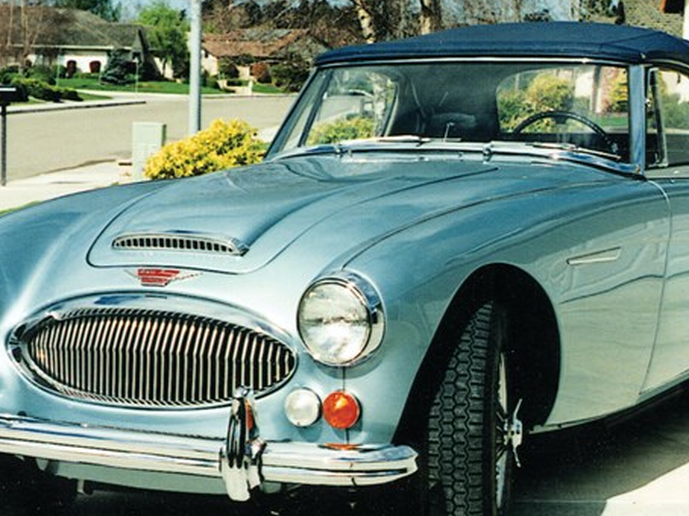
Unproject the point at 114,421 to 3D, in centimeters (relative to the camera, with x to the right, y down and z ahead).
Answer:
(-62, 44, 407)

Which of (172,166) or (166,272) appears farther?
(172,166)

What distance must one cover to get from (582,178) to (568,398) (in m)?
0.80

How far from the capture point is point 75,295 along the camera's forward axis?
4.19 m

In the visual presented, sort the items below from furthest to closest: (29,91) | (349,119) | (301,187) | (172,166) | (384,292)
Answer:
(29,91), (172,166), (349,119), (301,187), (384,292)

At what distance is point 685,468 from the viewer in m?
5.51

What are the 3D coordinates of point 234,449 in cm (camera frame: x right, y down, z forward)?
(-28, 49, 381)

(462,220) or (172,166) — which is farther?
(172,166)

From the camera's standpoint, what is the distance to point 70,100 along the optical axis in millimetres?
59067

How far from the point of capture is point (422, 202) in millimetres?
4447

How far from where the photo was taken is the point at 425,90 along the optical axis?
5.59 metres

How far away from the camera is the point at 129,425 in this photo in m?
4.05

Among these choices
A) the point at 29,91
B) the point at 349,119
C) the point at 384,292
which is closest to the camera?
the point at 384,292

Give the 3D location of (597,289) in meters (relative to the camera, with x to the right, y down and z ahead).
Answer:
(0.79, 0.10, 4.71)

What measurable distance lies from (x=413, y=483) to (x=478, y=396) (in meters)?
0.30

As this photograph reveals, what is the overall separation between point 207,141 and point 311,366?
9631 mm

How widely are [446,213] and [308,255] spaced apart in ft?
1.67

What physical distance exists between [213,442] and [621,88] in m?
2.33

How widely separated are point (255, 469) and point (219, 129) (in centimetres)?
996

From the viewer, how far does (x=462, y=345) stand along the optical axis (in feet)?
13.4

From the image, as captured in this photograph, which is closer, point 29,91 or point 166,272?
point 166,272

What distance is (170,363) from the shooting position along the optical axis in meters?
4.03

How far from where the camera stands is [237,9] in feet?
54.4
